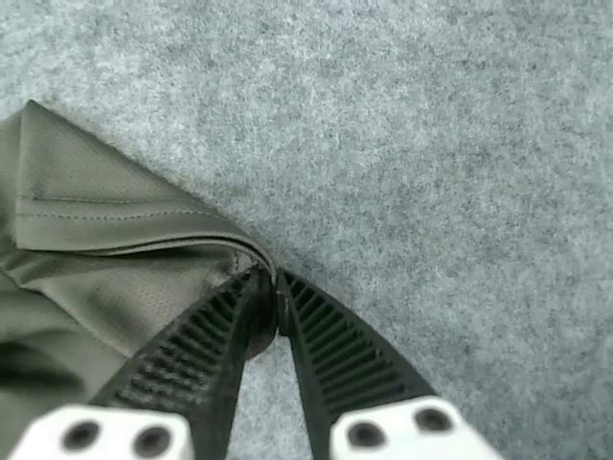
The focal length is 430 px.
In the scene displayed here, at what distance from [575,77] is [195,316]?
15.0 centimetres

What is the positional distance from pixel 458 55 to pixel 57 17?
0.143 m

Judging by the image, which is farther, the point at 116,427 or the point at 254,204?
the point at 254,204

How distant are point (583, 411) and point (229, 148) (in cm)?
14.8

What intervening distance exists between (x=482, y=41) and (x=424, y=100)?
29mm

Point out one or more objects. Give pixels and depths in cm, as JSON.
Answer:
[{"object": "shirt", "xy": [105, 258], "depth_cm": 14.2}]

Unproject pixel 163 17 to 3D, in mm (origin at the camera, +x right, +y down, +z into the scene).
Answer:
(-48, -73, 154)

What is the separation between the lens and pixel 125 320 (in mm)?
139

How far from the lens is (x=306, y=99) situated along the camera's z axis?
0.154 m

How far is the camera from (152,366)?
0.091m

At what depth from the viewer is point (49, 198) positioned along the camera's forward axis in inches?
5.56

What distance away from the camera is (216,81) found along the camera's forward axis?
153 mm

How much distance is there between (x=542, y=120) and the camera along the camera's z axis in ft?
0.498

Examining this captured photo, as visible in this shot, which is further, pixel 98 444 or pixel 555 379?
pixel 555 379

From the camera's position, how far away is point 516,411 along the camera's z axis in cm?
14.4

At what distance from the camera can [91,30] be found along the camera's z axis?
0.507 feet

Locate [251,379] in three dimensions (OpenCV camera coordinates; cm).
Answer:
(-1.7, 5.2, 14.7)
